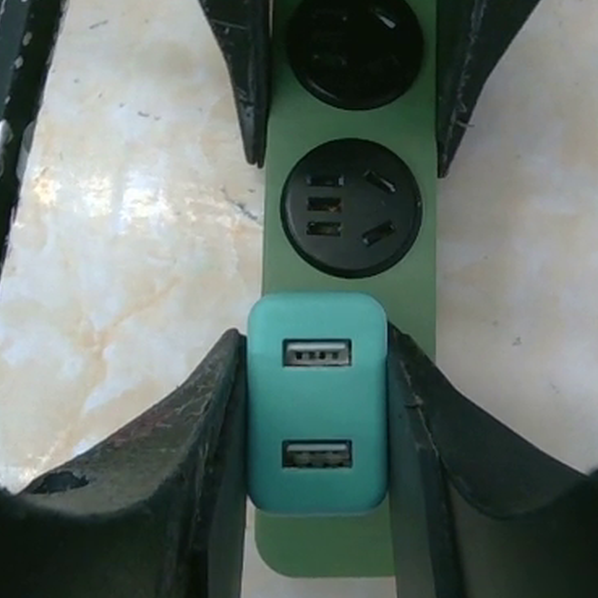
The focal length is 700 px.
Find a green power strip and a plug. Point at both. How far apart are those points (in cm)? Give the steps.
Green power strip: at (308, 546), depth ≈ 16.5 cm
Plug: at (318, 331), depth ≈ 12.4 cm
Offset across the image ≈ 5.6 cm
Depth offset = 16.5 - 12.4 = 4.1 cm
Distance = √(offset across the image² + depth offset²) = √(5.6² + 4.1²) = 6.9 cm
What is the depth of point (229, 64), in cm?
17.0
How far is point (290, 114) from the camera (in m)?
0.19
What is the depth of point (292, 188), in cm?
18.2
